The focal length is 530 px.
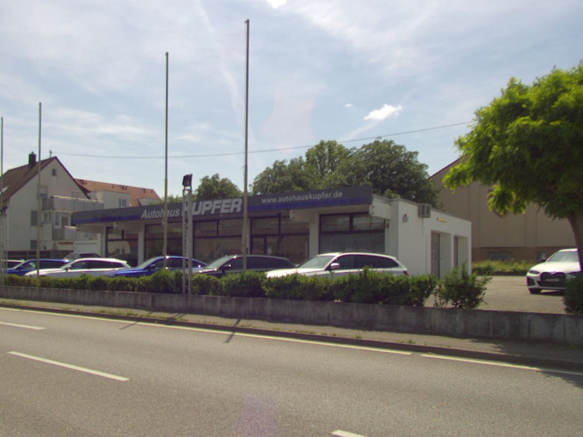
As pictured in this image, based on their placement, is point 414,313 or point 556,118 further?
point 414,313

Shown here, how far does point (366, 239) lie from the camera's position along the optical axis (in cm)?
2845

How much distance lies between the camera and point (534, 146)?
8639 mm

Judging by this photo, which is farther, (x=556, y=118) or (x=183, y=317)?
(x=183, y=317)

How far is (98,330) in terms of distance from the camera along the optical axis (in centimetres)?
1073

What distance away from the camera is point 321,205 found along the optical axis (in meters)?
22.9

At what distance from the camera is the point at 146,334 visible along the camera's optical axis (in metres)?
10.2

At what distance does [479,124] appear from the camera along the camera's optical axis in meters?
9.87

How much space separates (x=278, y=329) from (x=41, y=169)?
46802mm

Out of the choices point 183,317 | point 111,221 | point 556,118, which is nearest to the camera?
point 556,118

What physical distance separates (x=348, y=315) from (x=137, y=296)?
6.55 meters

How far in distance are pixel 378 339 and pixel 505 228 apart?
47907mm

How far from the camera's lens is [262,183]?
5307cm

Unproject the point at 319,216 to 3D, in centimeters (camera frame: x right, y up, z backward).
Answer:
(126, 8, -2570)

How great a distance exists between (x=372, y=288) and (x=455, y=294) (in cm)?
154

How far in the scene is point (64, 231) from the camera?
1818 inches

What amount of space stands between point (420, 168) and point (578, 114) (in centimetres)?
3971

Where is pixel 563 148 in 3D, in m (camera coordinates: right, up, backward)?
(3.95, 0.99, -8.62)

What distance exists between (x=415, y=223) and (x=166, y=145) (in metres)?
13.8

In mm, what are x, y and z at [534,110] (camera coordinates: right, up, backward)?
(3626, 1579, -8815)

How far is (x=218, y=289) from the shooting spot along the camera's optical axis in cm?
1289

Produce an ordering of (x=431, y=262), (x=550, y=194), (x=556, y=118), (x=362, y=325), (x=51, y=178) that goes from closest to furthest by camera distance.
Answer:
(x=556, y=118), (x=550, y=194), (x=362, y=325), (x=431, y=262), (x=51, y=178)

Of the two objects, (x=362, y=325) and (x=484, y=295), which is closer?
(x=484, y=295)
